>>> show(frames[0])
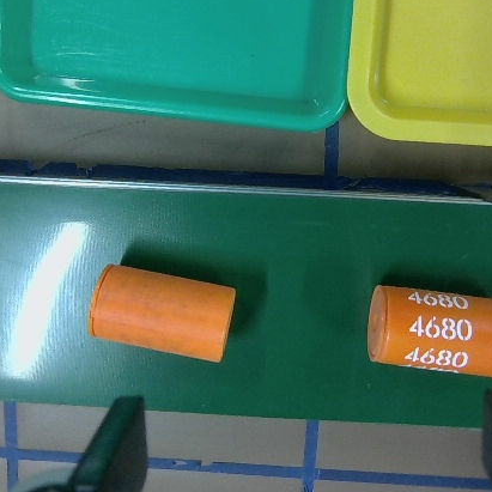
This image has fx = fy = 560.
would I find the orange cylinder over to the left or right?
right
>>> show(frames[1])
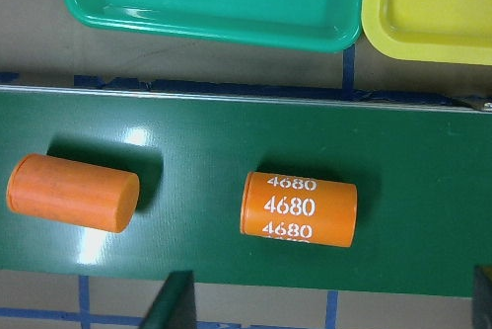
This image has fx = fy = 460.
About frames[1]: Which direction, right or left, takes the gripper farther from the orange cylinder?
right
